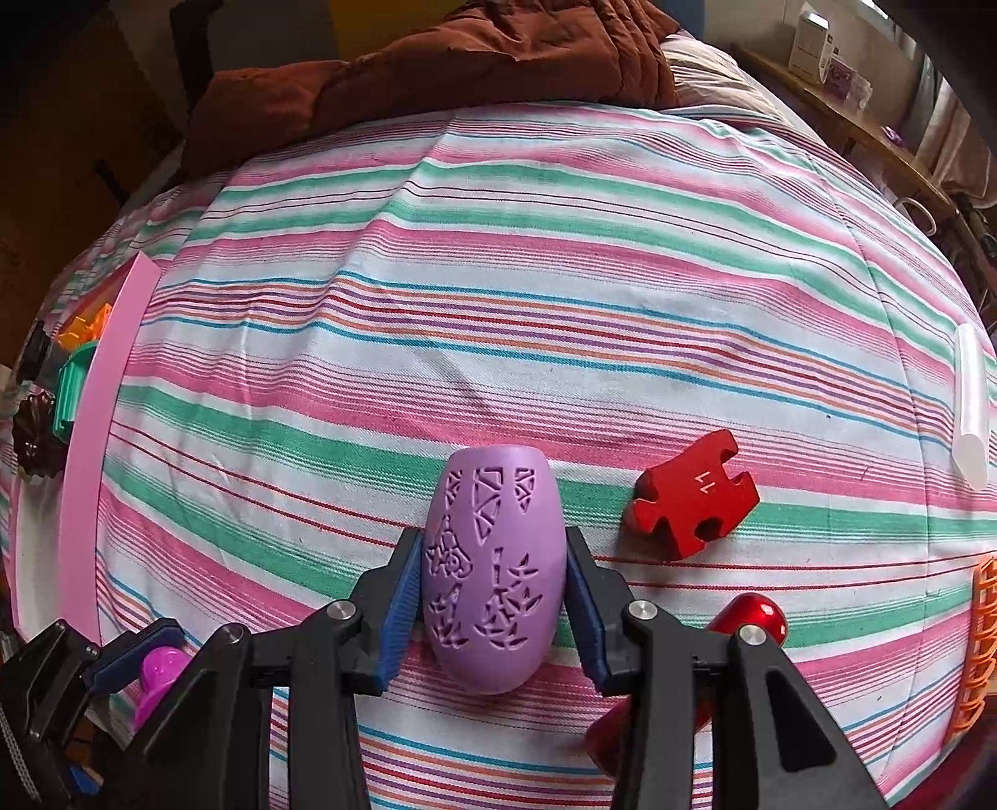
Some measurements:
If I poke the left side of the red jigsaw-piece block at (695, 499), as seen in the image, does it move closer to the lilac egg-shaped shell? Format: JSON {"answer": "no"}
If the red jigsaw-piece block at (695, 499) tows the lilac egg-shaped shell behind it, which way is the pair heading in the image, right or left? Format: JSON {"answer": "right"}
